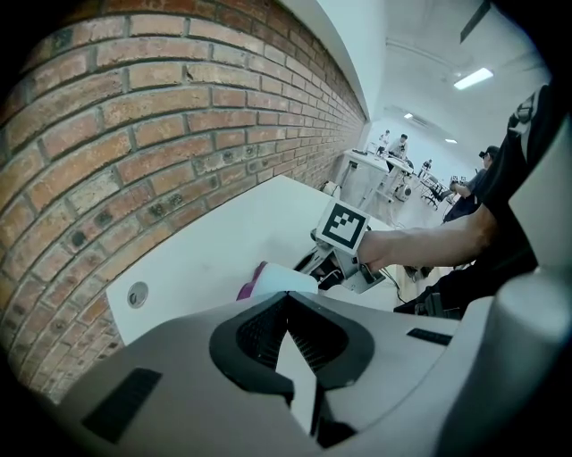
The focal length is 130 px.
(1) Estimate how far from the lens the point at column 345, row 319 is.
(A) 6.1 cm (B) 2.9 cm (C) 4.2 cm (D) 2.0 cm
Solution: (A)
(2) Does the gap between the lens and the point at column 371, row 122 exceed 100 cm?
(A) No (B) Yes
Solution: (B)
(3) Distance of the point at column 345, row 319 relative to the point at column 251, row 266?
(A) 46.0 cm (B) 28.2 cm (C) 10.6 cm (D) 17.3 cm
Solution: (B)
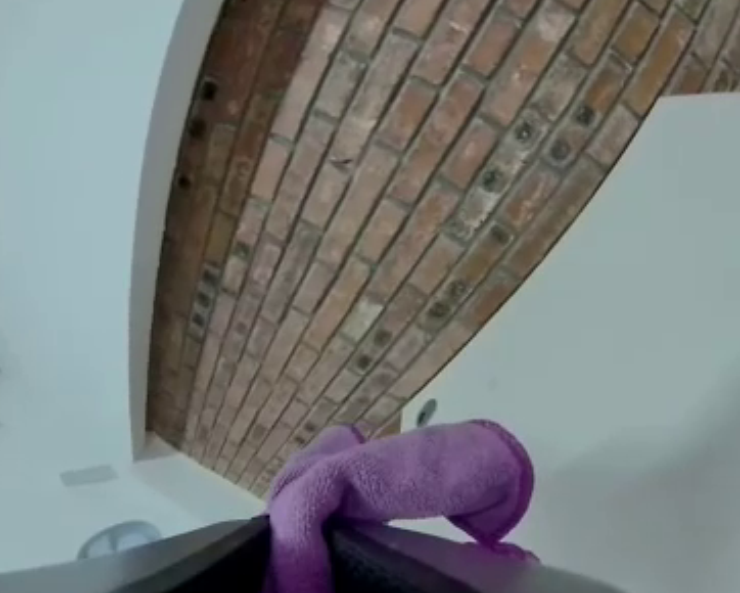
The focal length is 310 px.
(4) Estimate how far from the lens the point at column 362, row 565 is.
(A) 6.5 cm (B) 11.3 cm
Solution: (A)
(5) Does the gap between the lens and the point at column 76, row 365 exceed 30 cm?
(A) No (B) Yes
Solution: (B)
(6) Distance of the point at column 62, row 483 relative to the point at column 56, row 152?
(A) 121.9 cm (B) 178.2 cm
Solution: (A)
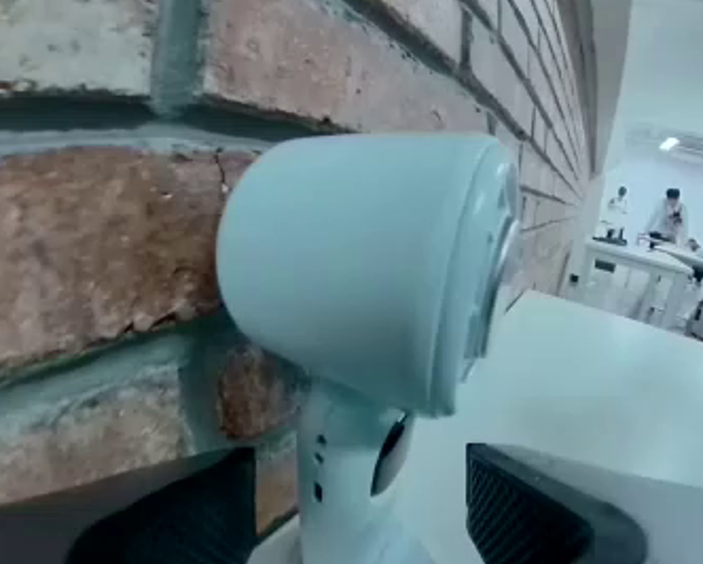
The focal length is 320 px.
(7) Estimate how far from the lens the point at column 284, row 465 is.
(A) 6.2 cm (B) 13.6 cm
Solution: (B)
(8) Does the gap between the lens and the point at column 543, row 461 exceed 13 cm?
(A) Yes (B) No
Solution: (B)
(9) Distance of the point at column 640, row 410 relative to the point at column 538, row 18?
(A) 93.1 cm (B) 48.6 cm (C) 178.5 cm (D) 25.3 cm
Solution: (B)
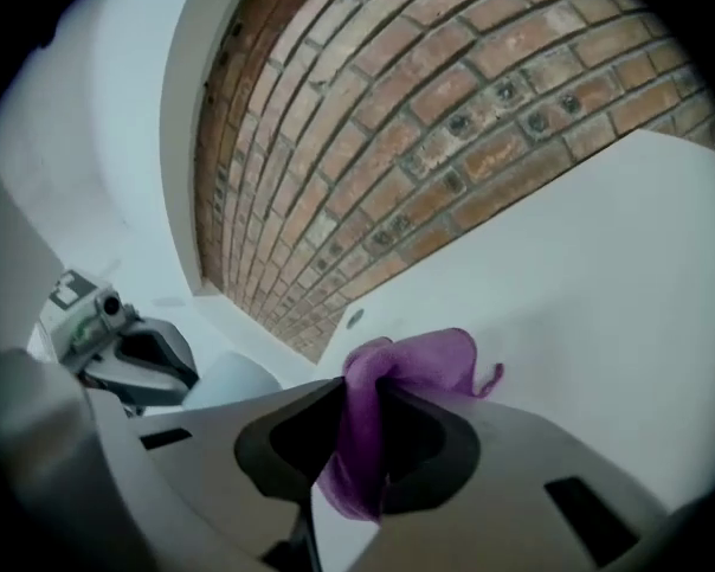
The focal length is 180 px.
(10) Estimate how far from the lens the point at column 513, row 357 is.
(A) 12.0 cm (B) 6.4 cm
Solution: (A)
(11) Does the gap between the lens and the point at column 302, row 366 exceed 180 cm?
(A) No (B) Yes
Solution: (A)
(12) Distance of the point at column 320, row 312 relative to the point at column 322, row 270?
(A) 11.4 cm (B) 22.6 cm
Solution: (B)
